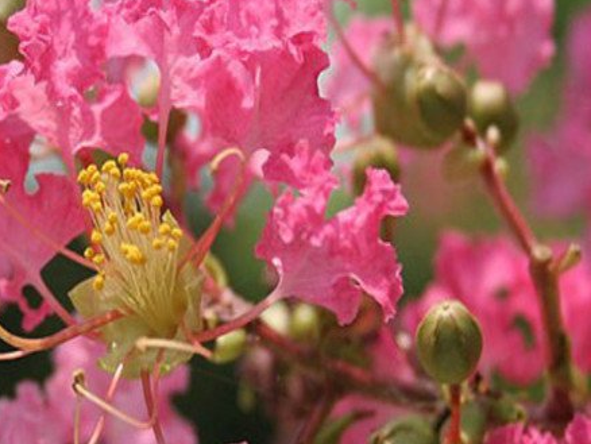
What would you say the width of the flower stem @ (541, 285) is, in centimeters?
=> 0.2 cm.
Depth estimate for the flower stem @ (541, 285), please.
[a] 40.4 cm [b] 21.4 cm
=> b
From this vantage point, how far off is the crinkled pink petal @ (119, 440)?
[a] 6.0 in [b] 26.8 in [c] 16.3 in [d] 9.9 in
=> d
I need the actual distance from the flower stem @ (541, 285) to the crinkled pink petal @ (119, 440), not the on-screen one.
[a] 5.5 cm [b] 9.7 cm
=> a
